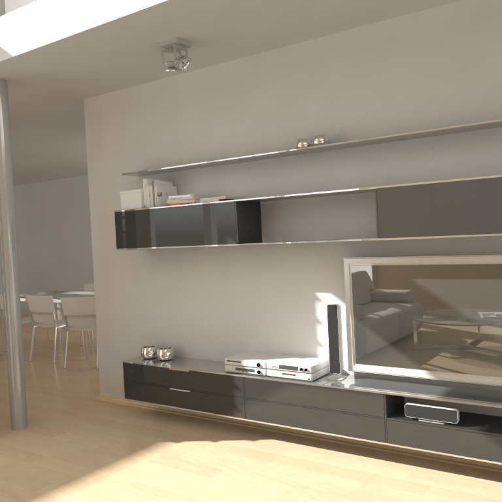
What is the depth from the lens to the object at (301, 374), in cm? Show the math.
Opposite edges: (267, 375), (329, 372)
True span across the view ≈ 41.9 cm
Span in pixels = sqrt((329 - 267)^2 + (375 - 372)^2) = 62 px
Focal length ≈ 580 px
Distance from the camera = focal length * true span / span in pixels = 580 * 41.9 / 62 = 392.0 cm
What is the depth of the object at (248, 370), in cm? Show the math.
Opposite edges: (225, 368), (266, 372)
True span across the view ≈ 29.5 cm
Span in pixels = sqrt((266 - 225)^2 + (372 - 368)^2) = 41 px
Distance from the camera = focal length * true span / span in pixels = 580 * 29.5 / 41 = 417.3 cm
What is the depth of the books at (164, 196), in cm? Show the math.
Opposite edges: (154, 194), (177, 194)
True span across the view ≈ 17.6 cm
Span in pixels = 177 - 154 = 23 px
Distance from the camera = focal length * true span / span in pixels = 580 * 17.6 / 23 = 443.8 cm
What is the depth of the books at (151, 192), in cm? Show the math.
Opposite edges: (150, 178), (150, 207)
True span across the view ≈ 22.7 cm
Span in pixels = 207 - 178 = 29 px
Distance from the camera = focal length * true span / span in pixels = 580 * 22.7 / 29 = 454.0 cm
